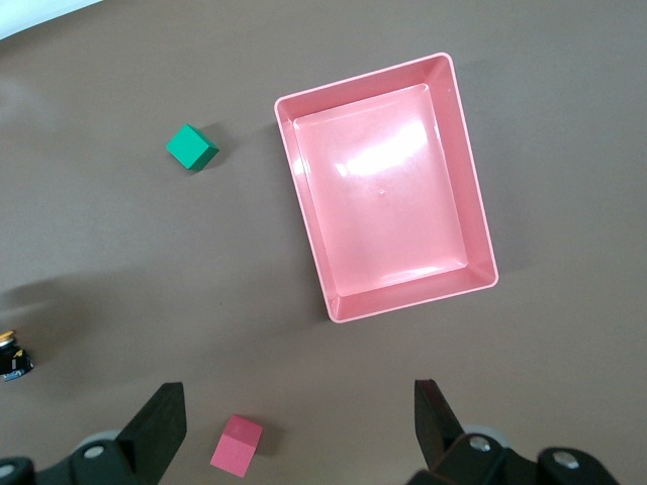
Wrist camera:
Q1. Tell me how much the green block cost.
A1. Can't tell from the photo.

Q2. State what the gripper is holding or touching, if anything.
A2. The gripper isn't holding anything.

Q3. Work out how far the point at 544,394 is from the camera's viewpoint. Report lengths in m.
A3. Approximately 0.655 m

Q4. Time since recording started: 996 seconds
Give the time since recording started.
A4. 996 seconds

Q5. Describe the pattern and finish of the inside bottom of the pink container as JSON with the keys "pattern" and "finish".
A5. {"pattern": "plain", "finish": "glossy"}

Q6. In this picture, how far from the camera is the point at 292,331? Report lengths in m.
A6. Approximately 0.664 m

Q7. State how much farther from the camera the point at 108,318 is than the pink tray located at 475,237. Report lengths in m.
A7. Approximately 0.102 m

